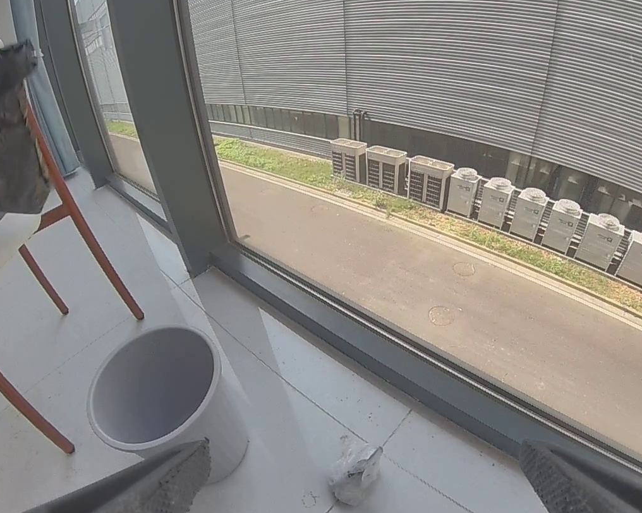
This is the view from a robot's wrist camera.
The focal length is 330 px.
Operator: Check whether the distance from the camera to point x=260, y=98 is below 500 mm. (Y/N)
Robot: N
Operator: How far away from the viewer does point x=112, y=161 sit (mm)?
Robot: About 1955 mm
Operator: Is point x=526, y=422 more distant from the camera than 200 mm? (Y/N)
Robot: Y
Operator: Looking at this photo, what's the depth of point x=479, y=400 (mm)?
Robot: About 554 mm
Operator: For this image, determine the depth of point x=491, y=386. Give it in mm.
Robot: About 575 mm
Operator: Range to point x=440, y=373 (mm)?
Robot: About 617 mm
Operator: Point x=133, y=278 — depth (mm)?
Robot: About 1097 mm
